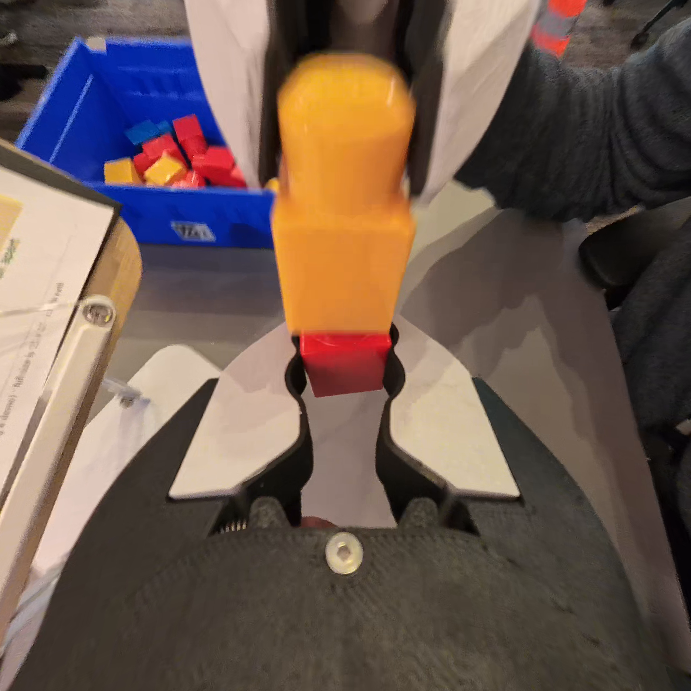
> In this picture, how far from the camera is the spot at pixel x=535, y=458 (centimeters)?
6.8
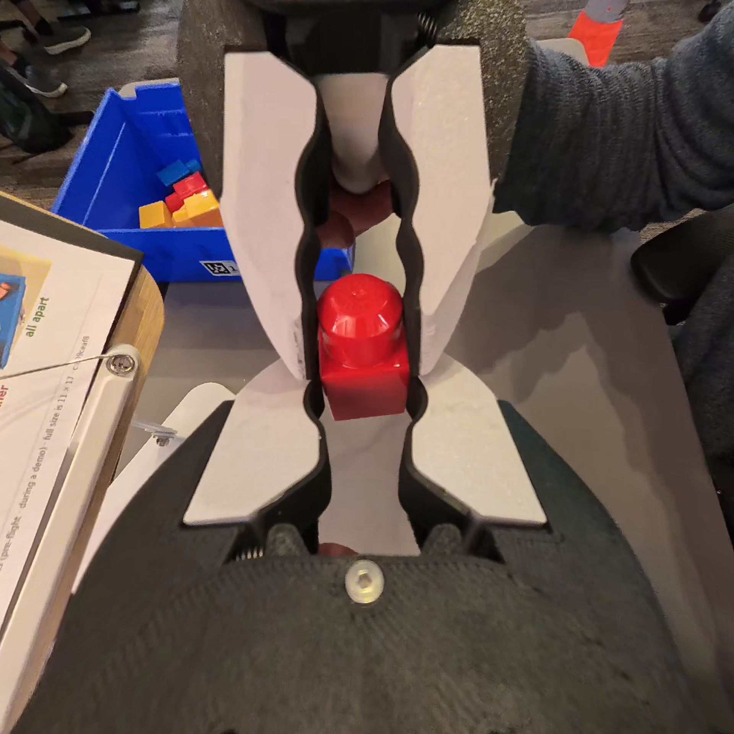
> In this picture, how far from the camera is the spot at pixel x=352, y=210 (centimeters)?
13.9
